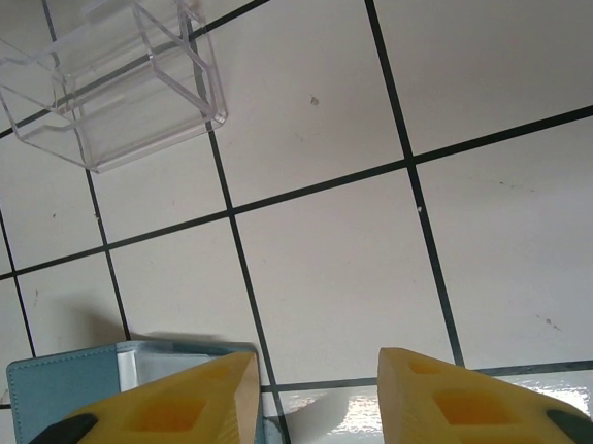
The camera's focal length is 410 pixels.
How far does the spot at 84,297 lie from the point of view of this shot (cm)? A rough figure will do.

about 28 cm

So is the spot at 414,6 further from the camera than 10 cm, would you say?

yes

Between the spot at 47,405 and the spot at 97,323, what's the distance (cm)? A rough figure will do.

about 6 cm

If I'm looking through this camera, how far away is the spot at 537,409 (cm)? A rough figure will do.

about 6 cm

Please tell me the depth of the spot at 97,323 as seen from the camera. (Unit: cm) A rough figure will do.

about 28 cm

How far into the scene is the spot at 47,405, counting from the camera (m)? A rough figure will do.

about 0.24 m

